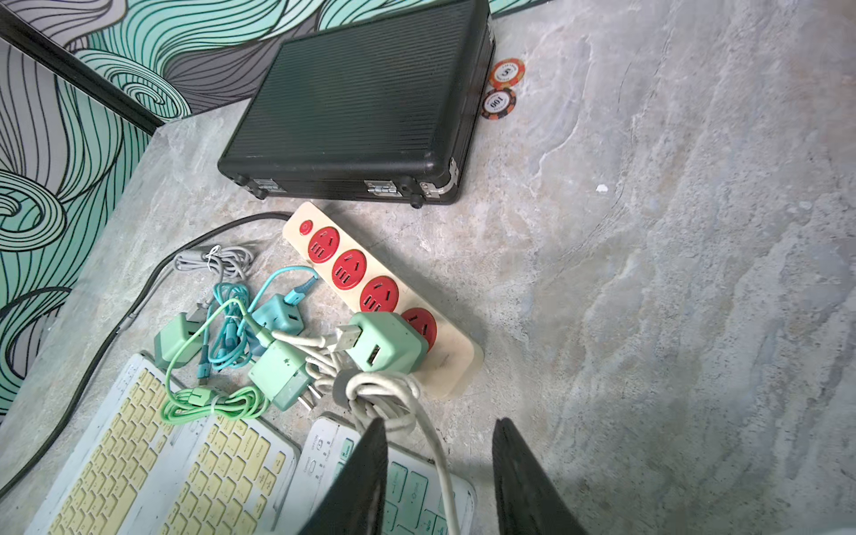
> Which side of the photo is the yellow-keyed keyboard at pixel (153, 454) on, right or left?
left
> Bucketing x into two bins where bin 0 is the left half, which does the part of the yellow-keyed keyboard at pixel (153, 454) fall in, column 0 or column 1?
column 0
